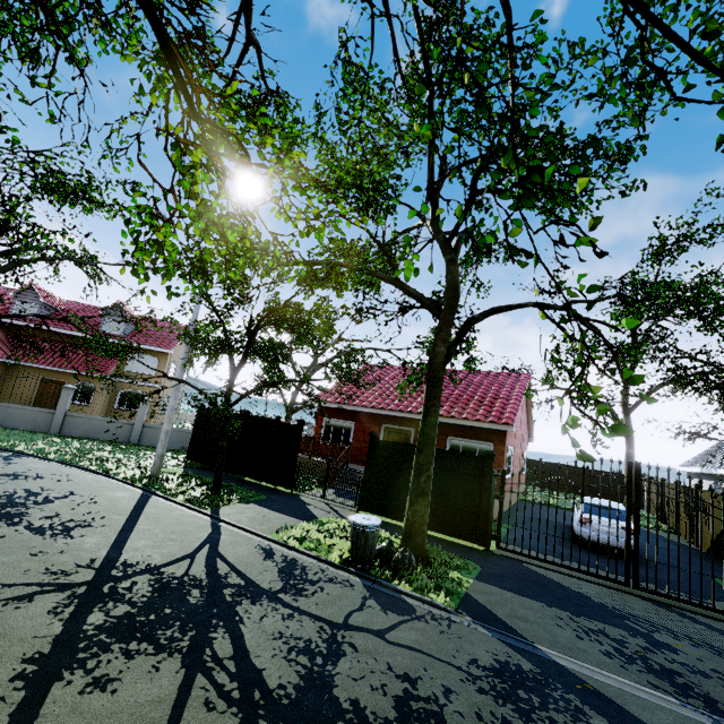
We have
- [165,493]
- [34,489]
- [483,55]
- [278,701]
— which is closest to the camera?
[278,701]

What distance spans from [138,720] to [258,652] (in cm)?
142

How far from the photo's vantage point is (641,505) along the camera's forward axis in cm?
2598

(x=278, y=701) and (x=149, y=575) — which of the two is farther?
(x=149, y=575)

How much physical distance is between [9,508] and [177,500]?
138 inches

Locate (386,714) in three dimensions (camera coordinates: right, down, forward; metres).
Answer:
(0.25, 3.65, 3.75)

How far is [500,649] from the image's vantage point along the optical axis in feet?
17.5

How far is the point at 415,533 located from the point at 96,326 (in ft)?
104

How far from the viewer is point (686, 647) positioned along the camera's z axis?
20.2 ft

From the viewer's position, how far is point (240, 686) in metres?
3.81

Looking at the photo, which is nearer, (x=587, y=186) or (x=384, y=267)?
(x=587, y=186)

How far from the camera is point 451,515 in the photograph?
1054cm

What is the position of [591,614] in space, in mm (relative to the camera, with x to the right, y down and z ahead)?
(4341, 4791, 6859)

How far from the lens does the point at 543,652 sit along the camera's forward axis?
18.1ft

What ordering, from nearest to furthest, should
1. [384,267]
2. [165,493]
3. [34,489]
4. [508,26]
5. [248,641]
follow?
[508,26] → [248,641] → [34,489] → [165,493] → [384,267]

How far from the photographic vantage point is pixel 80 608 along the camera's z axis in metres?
4.70

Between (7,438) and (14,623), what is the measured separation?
1546 centimetres

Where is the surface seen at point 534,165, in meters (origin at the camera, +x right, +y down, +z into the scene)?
(1.68, -1.91, 3.52)

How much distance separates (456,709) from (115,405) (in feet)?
104

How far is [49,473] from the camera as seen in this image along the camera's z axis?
1109 centimetres

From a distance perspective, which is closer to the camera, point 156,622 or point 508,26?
point 508,26

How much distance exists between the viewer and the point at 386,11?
711 cm

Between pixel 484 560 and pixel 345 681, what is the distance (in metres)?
6.01
